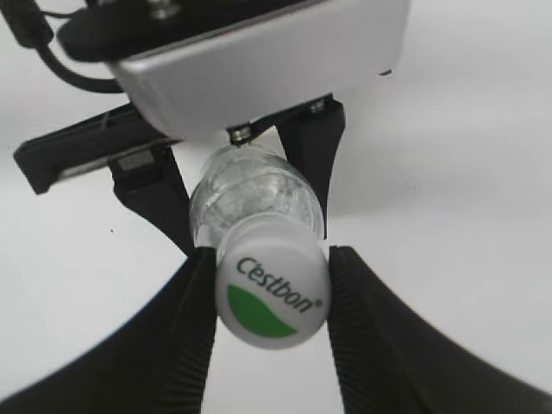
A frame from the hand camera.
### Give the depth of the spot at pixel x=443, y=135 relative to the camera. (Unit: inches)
That's 11.7 in.

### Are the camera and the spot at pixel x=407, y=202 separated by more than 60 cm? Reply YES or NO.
NO

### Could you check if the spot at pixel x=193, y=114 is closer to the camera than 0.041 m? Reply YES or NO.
NO

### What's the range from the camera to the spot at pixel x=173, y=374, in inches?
Its depth is about 2.9 in.

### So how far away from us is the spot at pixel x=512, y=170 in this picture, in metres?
Roughly 0.306 m from the viewpoint.

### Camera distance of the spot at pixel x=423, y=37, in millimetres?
Looks like 284 mm.

